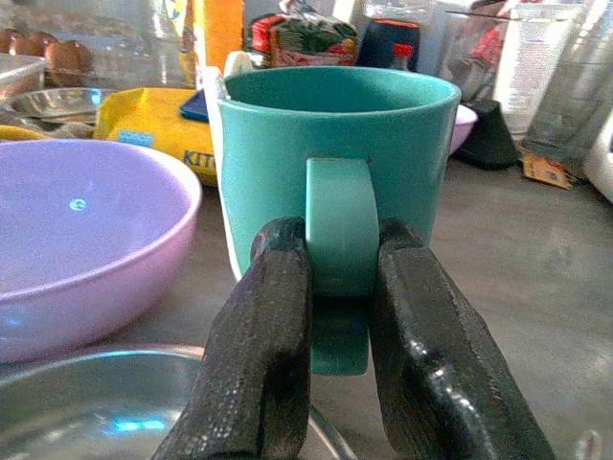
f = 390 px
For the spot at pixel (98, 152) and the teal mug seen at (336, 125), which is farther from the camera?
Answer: spot at pixel (98, 152)
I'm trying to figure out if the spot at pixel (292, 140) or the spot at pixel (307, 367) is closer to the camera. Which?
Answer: spot at pixel (307, 367)
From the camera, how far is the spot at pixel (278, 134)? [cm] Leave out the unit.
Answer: 9.9
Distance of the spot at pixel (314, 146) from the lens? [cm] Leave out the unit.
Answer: 9.8
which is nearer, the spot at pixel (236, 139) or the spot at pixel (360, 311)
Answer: spot at pixel (360, 311)
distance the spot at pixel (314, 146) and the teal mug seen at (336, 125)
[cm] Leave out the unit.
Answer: 0.8
